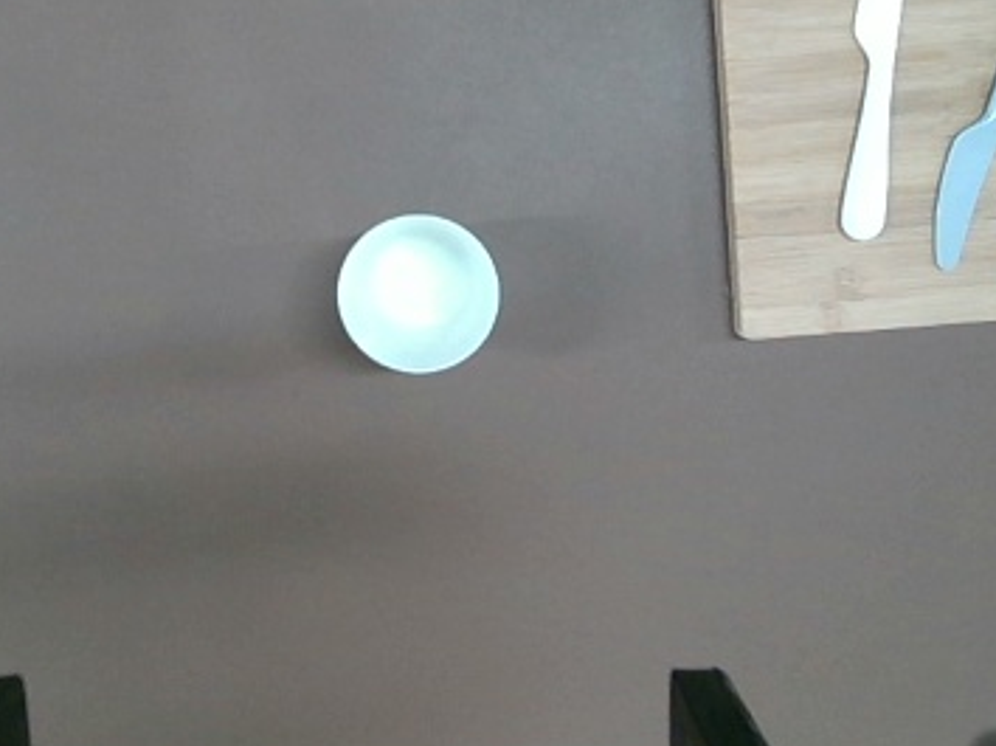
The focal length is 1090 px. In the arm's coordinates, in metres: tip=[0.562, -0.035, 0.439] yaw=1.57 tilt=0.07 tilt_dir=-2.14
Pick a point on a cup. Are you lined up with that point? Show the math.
Cup: at (417, 294)
Where the gripper would land: (435, 353)
Offset right in the image ≈ -0.010 m
Offset up in the image ≈ 0.026 m
Image right, in the arm's axes = (cos(yaw), sin(yaw)) = (cos(1.57), sin(1.57)) = (0.001, 1.000)
Image up, in the arm's axes = (-sin(yaw), cos(yaw)) = (-1.000, 0.001)
Move = offset right * image right + offset up * image up = -0.010 * (0.001, 1.000) + 0.026 * (-1.000, 0.001) = (-0.026, -0.010) m
Goal = tip + move = (0.562, -0.035) + (-0.026, -0.010) = (0.536, -0.045) m
Distance to move = sqrt((-0.026)^2 + (-0.010)^2) = 0.028 m
Lined up (within 0.02 m)? 0.028 >= 0.02, so no
